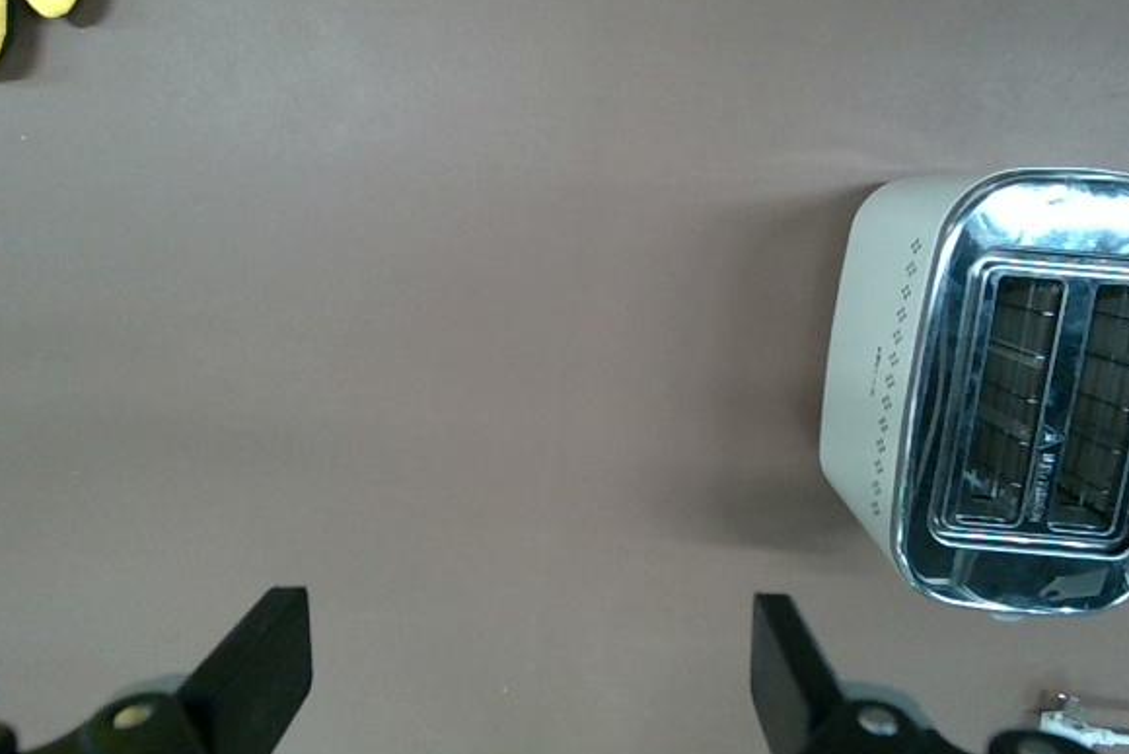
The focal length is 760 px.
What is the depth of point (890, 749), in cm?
9.7
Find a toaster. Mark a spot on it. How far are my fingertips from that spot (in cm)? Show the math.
Where the fingertips would meet: at (537, 608), depth ≈ 16.4 cm
Toaster: at (1013, 378), depth ≈ 43.6 cm
Forward = object depth - fingertip depth = 43.6 - 16.4 = 27.2 cm
Right of the fingertips ≈ 25.9 cm
Down from the fingertips ≈ -3.4 cm
Distance = sqrt(forward^2 + right^2 + down^2) = sqrt(27.2^2 + 25.9^2 + (-3.4)^2) = 37.7 cm
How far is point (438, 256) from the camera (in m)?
0.582
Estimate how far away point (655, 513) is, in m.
0.613
